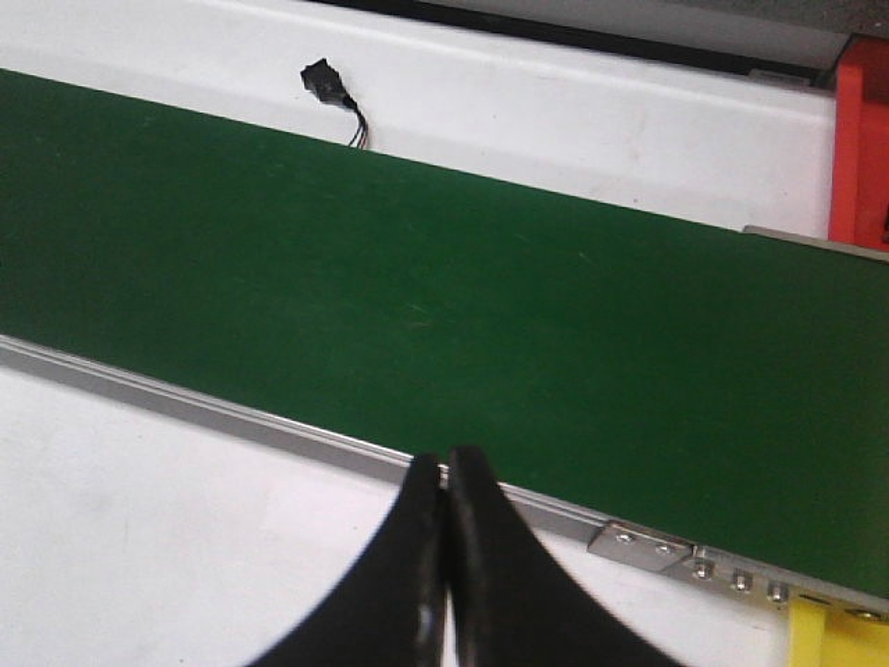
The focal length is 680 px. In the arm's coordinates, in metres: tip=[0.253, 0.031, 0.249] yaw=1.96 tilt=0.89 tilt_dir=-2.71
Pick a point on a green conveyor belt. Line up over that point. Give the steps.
Green conveyor belt: pixel (674, 375)
Spot straight below the gripper: (481, 619)
Offset right in the picture ≈ 0.087 m
Offset up in the picture ≈ 0.091 m
Picture right, in the arm's axes = (cos(yaw), sin(yaw)) = (cos(1.96), sin(1.96)) = (-0.379, 0.925)
Picture up, in the arm's axes = (-sin(yaw), cos(yaw)) = (-0.925, -0.379)
Move = offset right · picture right + offset up · picture up = 0.087 · (-0.379, 0.925) + 0.091 · (-0.925, -0.379) = (-0.117, 0.046) m
New position = tip + move = (0.253, 0.031) + (-0.117, 0.046) = (0.136, 0.077) m
Length of the move = √((-0.117)² + 0.046²) = 0.126 m
Lined up before moving (within 0.02 m)? 0.126 ≥ 0.02, so no
